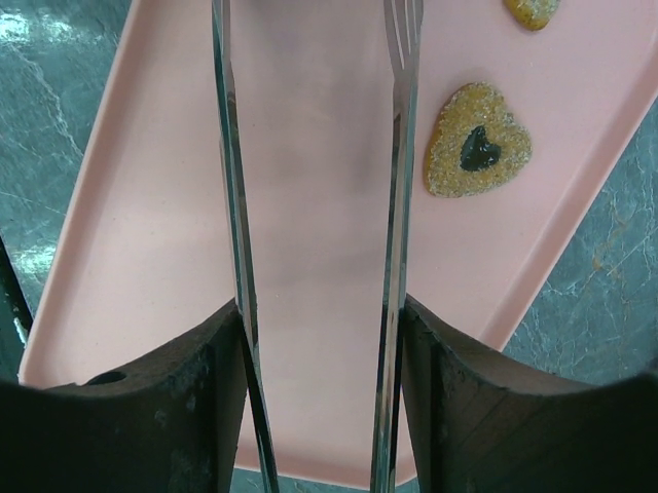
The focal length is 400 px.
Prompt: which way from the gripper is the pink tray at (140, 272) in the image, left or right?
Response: Left

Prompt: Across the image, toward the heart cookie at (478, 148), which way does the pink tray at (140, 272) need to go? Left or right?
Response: Right

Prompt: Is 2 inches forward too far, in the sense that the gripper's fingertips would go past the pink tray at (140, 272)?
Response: Yes

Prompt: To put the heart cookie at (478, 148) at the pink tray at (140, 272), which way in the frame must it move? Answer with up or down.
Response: Down

